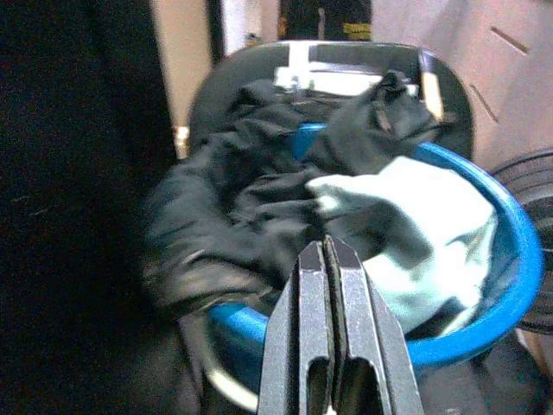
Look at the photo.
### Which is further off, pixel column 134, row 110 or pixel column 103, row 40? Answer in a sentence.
In this photo, of pixel column 134, row 110 and pixel column 103, row 40, the more distant one is pixel column 134, row 110.

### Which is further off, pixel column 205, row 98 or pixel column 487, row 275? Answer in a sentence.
In this photo, of pixel column 205, row 98 and pixel column 487, row 275, the more distant one is pixel column 205, row 98.

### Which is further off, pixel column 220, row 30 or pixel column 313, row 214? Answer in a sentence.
In this photo, of pixel column 220, row 30 and pixel column 313, row 214, the more distant one is pixel column 220, row 30.

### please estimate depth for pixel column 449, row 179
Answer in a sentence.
Pixel column 449, row 179 appears at a camera distance of 352 mm.

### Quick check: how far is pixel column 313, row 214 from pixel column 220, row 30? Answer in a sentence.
The real-world distance between pixel column 313, row 214 and pixel column 220, row 30 is approximately 925 mm.

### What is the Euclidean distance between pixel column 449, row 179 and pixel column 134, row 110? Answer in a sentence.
From pixel column 449, row 179 to pixel column 134, row 110 it is 329 mm.

